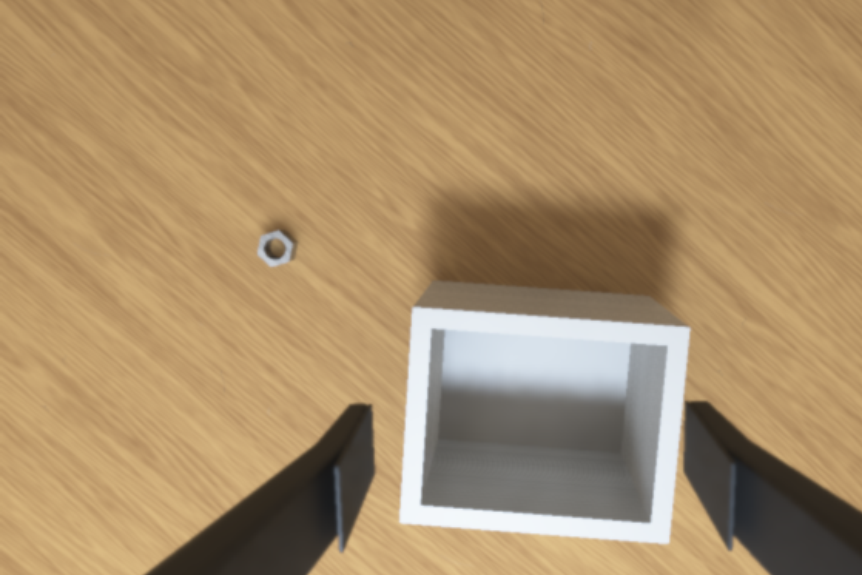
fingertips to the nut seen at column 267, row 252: Left: 12 centimeters, then up: 1 centimeter, then forward: 17 centimeters.
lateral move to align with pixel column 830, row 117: Right: 15 centimeters.
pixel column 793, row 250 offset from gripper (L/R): Right: 14 centimeters.
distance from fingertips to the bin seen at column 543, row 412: 18 centimeters.
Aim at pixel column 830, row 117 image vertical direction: Up.
